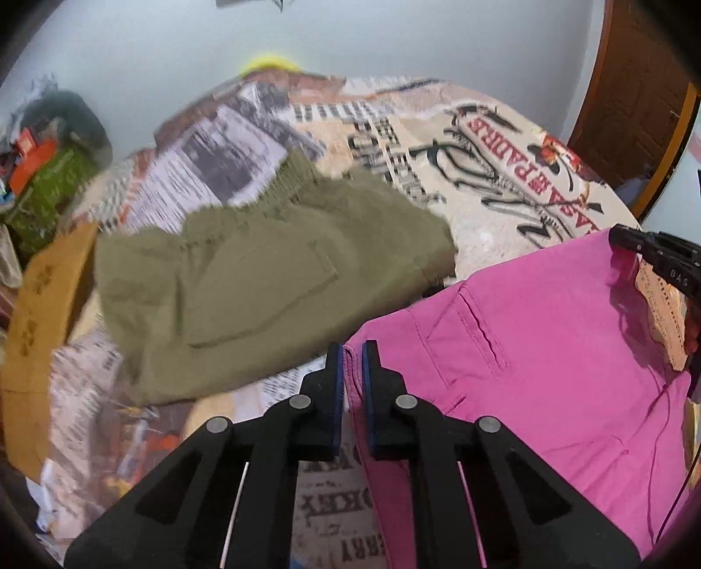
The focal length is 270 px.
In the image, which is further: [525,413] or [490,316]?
[490,316]

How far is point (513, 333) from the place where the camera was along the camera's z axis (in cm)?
14.3

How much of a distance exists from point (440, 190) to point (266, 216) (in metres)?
0.18

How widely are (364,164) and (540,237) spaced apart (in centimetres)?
21.8

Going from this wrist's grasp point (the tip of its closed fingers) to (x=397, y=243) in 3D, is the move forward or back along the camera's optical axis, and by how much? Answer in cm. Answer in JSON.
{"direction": "forward", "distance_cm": 3.1}

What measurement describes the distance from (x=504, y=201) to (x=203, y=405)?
0.33 meters

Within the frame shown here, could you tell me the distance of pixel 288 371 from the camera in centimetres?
15.1

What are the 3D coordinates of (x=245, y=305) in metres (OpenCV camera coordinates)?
(-0.071, 0.015, 0.170)

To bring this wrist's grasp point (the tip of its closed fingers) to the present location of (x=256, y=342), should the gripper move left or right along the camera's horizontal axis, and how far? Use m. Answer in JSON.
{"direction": "left", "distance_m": 0.057}

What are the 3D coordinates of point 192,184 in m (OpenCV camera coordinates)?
(-0.212, -0.131, 0.297)

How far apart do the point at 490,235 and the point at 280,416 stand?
214 mm

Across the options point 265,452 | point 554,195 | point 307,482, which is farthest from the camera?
point 554,195

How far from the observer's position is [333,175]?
0.982ft

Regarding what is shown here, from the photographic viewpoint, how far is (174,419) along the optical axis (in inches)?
6.02

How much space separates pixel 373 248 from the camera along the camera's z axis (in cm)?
16.8

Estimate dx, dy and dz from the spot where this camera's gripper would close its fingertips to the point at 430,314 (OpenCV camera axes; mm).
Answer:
(44, -17, 15)

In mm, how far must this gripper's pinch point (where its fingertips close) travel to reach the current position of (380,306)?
33

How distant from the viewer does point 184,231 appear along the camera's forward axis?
0.738 feet

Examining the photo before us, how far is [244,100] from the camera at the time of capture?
32.7cm

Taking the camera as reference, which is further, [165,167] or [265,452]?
[165,167]

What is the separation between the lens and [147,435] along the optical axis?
14.4 centimetres

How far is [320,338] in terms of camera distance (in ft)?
0.48

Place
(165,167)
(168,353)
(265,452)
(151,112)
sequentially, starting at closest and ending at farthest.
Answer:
(265,452)
(168,353)
(165,167)
(151,112)

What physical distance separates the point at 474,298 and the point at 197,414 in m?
0.20

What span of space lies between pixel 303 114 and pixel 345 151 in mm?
91

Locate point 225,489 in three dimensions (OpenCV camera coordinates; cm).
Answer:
(-3.2, 5.3, 4.8)

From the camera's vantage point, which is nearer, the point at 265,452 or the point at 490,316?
the point at 265,452
